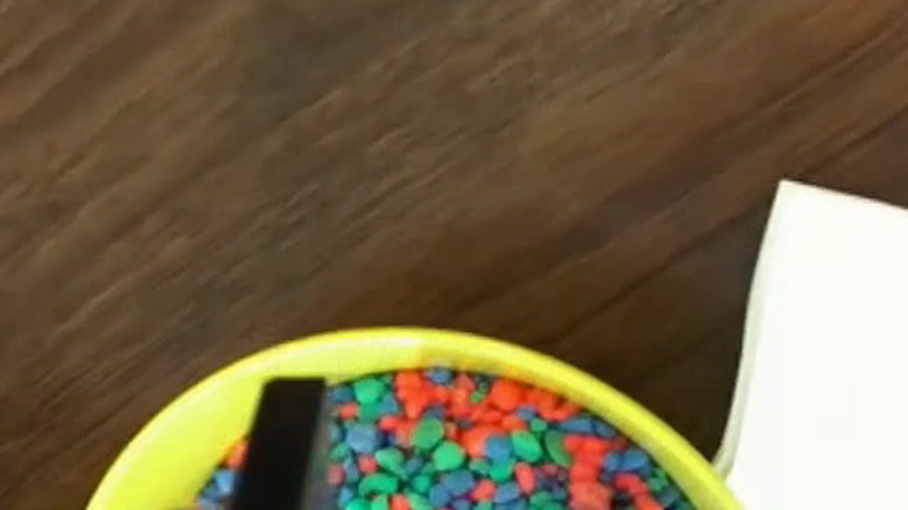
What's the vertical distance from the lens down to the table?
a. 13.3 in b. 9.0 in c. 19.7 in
a
